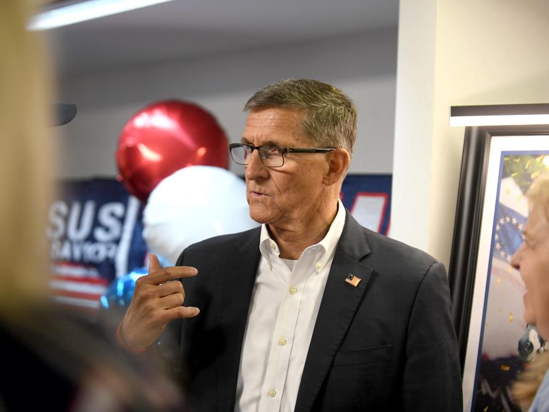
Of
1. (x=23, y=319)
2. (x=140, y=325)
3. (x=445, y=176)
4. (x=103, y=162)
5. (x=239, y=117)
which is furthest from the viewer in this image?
(x=103, y=162)

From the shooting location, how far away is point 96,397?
47 cm

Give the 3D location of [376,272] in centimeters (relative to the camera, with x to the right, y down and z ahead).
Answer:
(24, 16, 150)

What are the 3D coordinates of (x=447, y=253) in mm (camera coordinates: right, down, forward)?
(519, 142, 1912)

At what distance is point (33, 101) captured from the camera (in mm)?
482

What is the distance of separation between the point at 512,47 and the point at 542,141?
1.60 feet

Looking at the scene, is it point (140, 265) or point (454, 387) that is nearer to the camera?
point (454, 387)

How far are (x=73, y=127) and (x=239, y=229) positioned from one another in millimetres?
3119

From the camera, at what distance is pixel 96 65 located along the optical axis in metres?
5.00

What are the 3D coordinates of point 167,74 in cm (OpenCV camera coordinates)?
(-78, -96, 469)

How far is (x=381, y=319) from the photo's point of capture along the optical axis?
1438mm

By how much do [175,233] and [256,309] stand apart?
106 cm

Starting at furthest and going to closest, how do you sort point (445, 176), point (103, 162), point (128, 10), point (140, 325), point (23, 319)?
point (103, 162), point (128, 10), point (445, 176), point (140, 325), point (23, 319)

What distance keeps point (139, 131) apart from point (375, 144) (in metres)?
1.42

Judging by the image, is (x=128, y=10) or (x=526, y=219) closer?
(x=526, y=219)

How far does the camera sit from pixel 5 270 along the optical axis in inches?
18.1

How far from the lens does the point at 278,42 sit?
4.06 meters

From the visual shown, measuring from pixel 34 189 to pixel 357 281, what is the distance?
1.08 meters

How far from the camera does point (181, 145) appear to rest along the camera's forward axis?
9.53ft

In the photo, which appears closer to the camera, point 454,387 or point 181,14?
point 454,387

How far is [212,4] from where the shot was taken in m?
3.33

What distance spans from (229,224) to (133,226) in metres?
2.37

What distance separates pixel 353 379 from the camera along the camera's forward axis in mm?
1394
